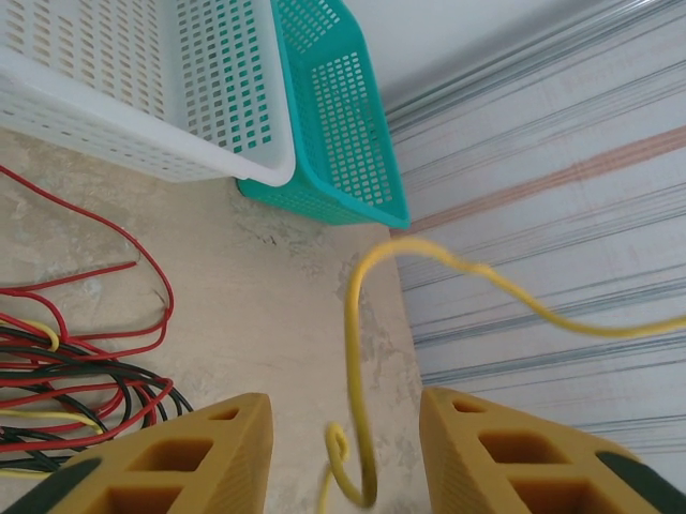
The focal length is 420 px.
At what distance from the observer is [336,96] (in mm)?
647

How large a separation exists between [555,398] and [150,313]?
2.155 ft

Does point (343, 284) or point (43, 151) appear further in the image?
point (343, 284)

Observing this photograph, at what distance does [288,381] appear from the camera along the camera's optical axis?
1.400 ft

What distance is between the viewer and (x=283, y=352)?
1.415 feet

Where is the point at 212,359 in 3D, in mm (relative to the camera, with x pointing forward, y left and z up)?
(351, 106, -88)

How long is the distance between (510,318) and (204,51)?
63.5cm

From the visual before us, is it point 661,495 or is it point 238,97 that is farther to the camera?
point 238,97

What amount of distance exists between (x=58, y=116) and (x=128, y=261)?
113 millimetres

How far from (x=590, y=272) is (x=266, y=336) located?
22.23 inches

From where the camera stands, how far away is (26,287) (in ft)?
0.796

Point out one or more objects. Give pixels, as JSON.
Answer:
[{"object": "yellow cable", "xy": [352, 321]}]

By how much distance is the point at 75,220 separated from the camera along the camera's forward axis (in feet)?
0.927

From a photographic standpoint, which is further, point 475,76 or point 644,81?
point 475,76

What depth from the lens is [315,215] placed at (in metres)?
0.530

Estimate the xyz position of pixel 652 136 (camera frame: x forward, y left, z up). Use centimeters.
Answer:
(67.4, -51.1, 19.2)

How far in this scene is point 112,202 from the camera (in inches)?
12.20

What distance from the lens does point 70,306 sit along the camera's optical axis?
0.263 m
